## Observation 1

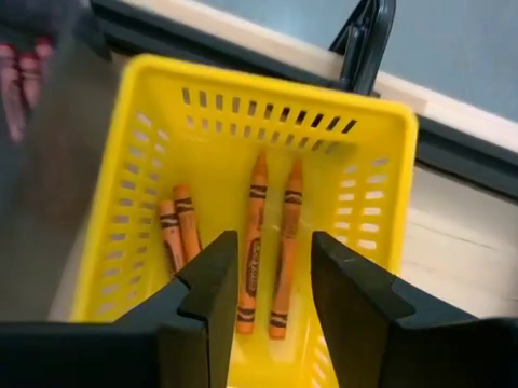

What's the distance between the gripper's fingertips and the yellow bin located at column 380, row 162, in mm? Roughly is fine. 69
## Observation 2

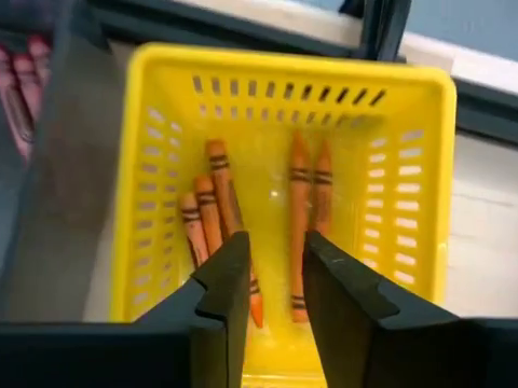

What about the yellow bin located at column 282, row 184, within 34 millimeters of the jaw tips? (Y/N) N
